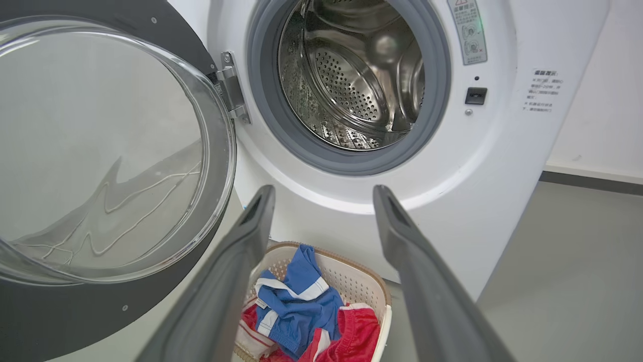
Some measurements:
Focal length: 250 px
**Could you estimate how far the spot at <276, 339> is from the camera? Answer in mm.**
459 millimeters

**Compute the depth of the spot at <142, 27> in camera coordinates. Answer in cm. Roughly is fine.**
35 centimeters

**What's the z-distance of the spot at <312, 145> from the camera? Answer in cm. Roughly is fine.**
53 centimeters

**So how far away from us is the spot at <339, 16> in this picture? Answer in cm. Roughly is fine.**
67 centimeters

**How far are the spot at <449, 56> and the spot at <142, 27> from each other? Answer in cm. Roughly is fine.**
42 centimeters

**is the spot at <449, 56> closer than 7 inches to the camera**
Nope

